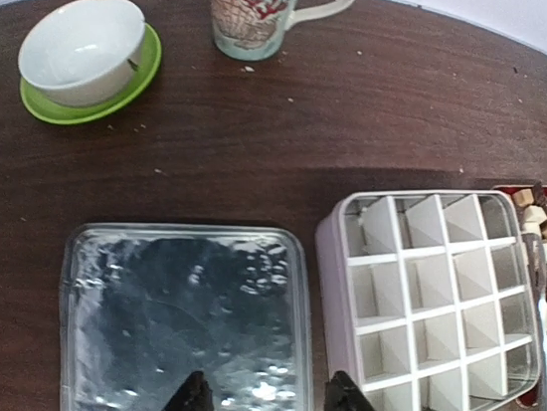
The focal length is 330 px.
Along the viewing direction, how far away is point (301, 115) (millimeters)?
314 millimeters from the camera.
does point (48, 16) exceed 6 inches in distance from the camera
Yes.
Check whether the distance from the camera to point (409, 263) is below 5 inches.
No.
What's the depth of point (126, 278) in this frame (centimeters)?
Estimated at 23.5 centimeters.
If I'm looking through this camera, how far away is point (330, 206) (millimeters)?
Close to 286 millimeters.
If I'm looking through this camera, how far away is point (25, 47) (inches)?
It's about 8.7 inches away.
